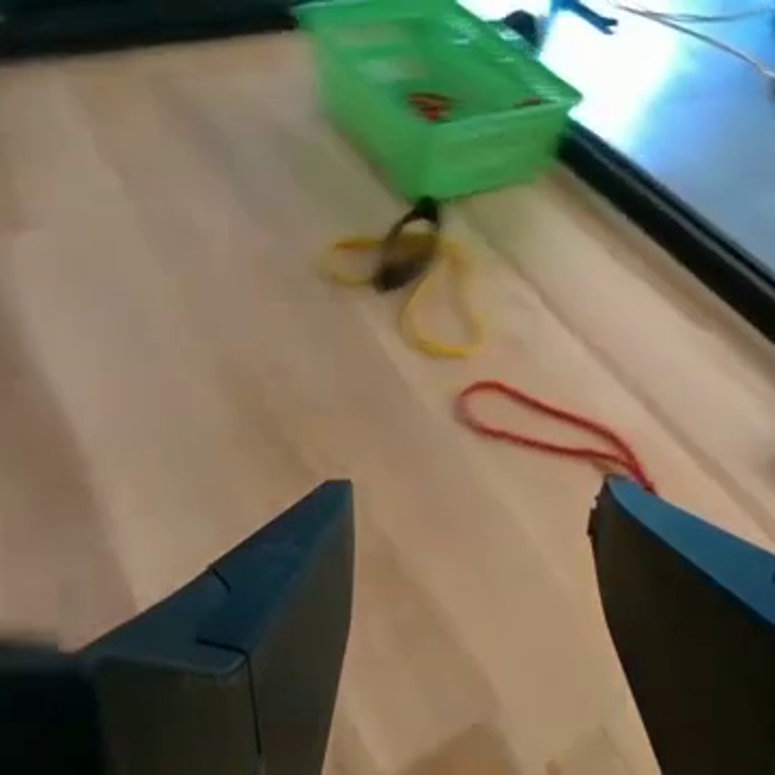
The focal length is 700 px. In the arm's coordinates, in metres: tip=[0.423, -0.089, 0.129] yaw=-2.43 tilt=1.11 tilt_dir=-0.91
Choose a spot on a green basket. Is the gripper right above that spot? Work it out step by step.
Green basket: at (399, 46)
Spot straight below the gripper: (401, 757)
Offset right in the picture ≈ -0.014 m
Offset up in the picture ≈ 0.420 m
Picture right, in the arm's axes = (cos(yaw), sin(yaw)) = (cos(-2.43), sin(-2.43)) = (-0.757, -0.653)
Picture up, in the arm's axes = (-sin(yaw), cos(yaw)) = (0.653, -0.757)
Move = offset right × picture right + offset up × picture up = -0.014 × (-0.757, -0.653) + 0.420 × (0.653, -0.757) = (0.285, -0.309) m
Goal = tip + move = (0.423, -0.089) + (0.285, -0.309) = (0.708, -0.398) m
Length of the move = √(0.285² + (-0.309)²) = 0.420 m
Lined up (within 0.02 m)? 0.420 ≥ 0.02, so no
